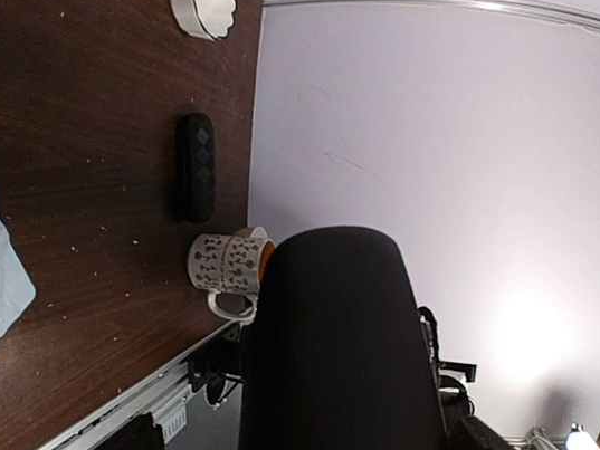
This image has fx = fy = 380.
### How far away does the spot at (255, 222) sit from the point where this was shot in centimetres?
about 85.1 cm

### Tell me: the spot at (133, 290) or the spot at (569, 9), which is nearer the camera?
the spot at (133, 290)

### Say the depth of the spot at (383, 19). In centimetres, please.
about 75.9 cm

